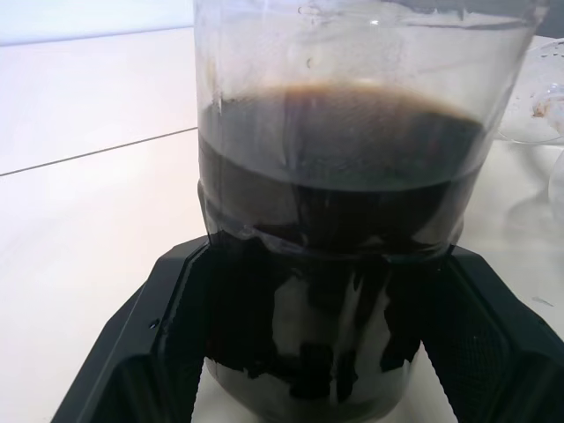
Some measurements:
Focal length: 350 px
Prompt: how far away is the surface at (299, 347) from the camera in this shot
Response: 0.074 metres.

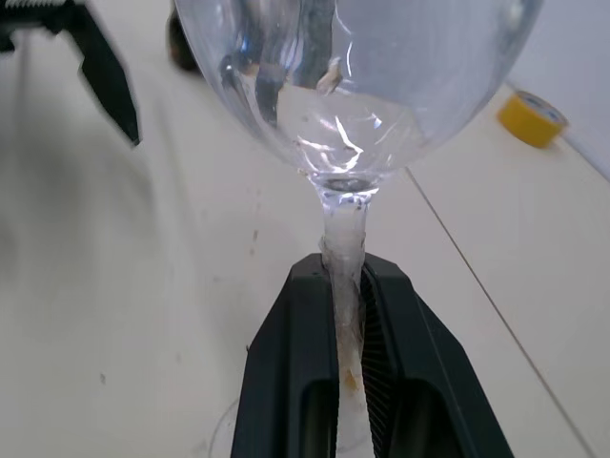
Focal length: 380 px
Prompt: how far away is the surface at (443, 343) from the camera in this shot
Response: 0.065 metres.

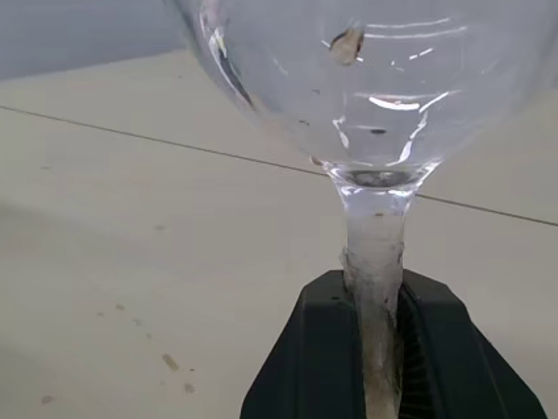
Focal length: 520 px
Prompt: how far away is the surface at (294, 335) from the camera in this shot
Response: 0.073 metres.

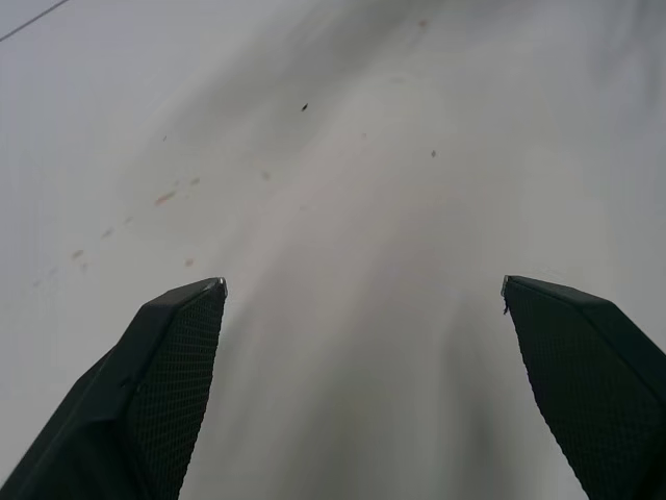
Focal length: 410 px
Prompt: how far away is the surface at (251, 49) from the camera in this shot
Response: 0.227 metres.

